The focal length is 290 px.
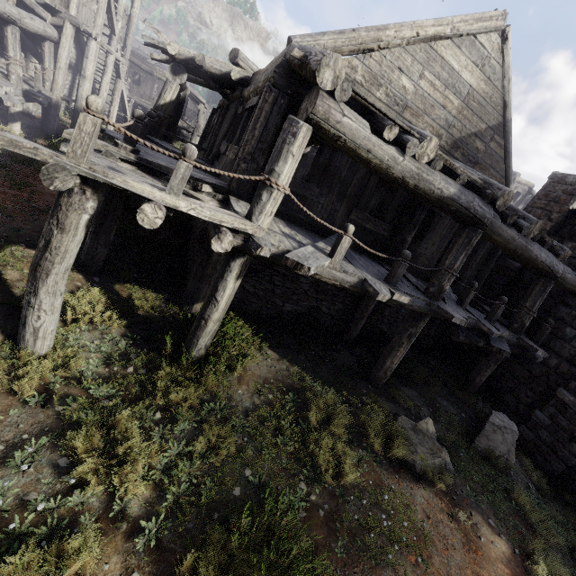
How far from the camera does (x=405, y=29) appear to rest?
614cm

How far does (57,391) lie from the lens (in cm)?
411

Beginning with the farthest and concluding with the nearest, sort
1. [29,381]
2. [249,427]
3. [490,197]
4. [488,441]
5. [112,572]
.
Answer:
1. [488,441]
2. [490,197]
3. [249,427]
4. [29,381]
5. [112,572]

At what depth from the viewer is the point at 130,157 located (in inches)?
209

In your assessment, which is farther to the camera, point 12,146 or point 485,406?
point 485,406

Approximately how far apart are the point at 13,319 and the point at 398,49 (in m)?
9.14

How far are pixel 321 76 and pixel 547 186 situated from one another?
1128 centimetres

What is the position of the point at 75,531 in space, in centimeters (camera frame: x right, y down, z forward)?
(-211, 242, 286)

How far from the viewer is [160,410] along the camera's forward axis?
14.6 feet

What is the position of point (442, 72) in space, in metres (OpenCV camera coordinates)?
(3.69, -5.15, 6.88)

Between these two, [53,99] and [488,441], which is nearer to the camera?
[488,441]

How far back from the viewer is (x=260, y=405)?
17.1ft

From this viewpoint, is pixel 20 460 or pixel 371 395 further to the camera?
pixel 371 395

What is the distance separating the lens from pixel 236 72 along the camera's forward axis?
29.6ft

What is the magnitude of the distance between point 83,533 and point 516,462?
9.23m

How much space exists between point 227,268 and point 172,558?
3586 millimetres

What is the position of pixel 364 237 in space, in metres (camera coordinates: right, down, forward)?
(2.10, -1.41, 7.96)

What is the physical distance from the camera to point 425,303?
6438 millimetres

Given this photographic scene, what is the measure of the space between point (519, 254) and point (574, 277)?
283cm

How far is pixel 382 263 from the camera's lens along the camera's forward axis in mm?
7691

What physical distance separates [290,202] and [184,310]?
11.9 feet

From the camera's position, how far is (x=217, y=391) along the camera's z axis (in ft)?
16.8

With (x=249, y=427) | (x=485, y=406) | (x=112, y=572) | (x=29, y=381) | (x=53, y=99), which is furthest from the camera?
(x=53, y=99)
